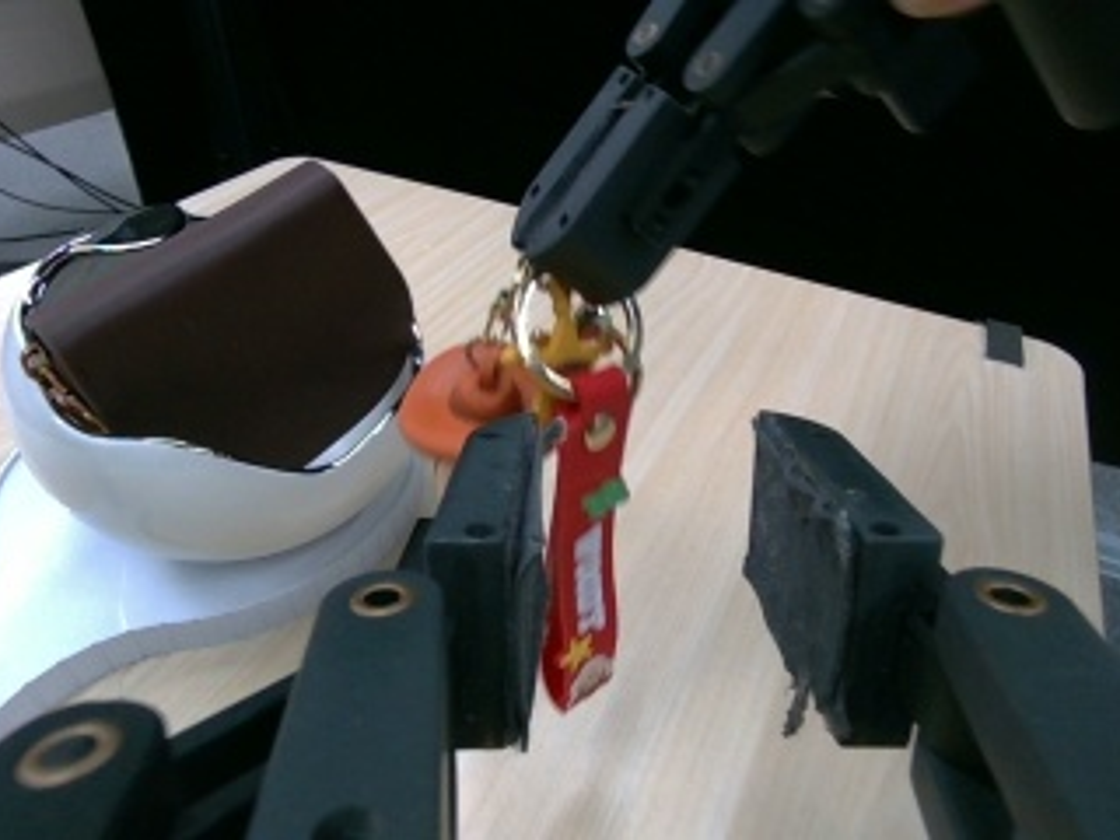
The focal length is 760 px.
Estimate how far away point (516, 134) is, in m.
1.15
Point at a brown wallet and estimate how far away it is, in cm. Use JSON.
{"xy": [225, 341], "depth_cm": 23.2}
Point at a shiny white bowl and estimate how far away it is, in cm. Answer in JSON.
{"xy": [197, 505], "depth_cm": 22.5}
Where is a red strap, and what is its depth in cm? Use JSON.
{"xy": [589, 446], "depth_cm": 15.7}
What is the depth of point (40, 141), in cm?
166.1
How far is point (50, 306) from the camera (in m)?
0.21
